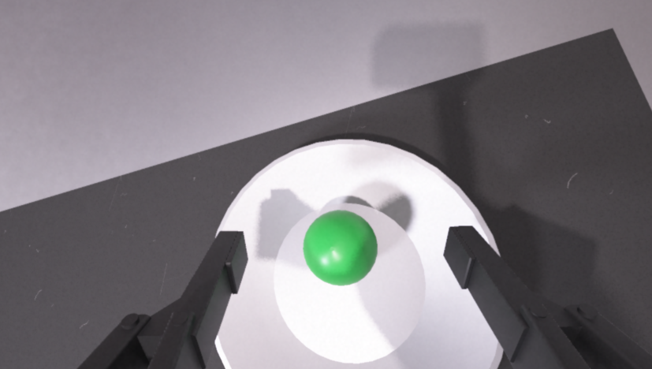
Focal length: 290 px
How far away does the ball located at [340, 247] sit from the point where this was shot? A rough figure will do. About 148 millimeters
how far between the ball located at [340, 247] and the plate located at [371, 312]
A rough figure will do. About 60 millimeters
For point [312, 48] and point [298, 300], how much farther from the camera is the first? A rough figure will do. About 32 millimeters
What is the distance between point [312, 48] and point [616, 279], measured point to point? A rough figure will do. About 236 millimeters
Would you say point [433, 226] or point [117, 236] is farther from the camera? Point [117, 236]
